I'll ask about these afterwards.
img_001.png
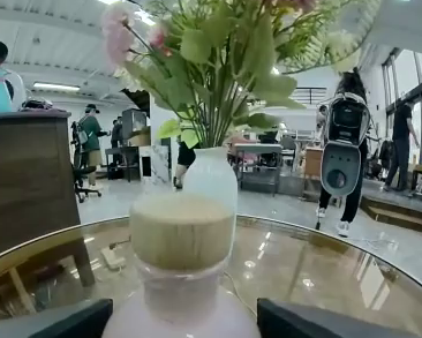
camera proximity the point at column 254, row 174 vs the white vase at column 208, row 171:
the white vase at column 208, row 171
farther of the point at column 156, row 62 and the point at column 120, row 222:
the point at column 120, row 222
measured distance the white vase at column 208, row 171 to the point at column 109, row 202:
7.6 ft
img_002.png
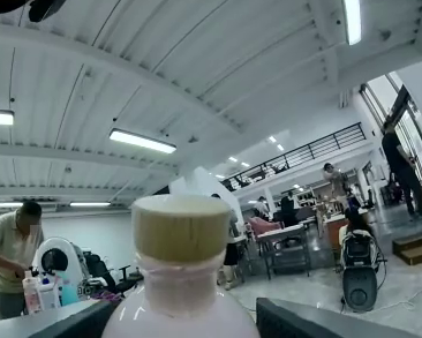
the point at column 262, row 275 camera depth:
8.7 ft
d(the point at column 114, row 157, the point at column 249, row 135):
8.8 ft
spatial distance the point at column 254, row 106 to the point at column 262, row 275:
9.5 ft
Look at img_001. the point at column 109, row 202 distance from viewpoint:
6.7 ft
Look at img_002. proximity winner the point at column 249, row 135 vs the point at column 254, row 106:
the point at column 254, row 106
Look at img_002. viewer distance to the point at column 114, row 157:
10.2 ft
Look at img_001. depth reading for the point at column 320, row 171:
7.7 ft
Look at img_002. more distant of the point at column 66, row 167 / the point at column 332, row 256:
the point at column 66, row 167
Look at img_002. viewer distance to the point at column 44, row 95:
4.9 ft
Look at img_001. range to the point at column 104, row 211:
5.5 ft
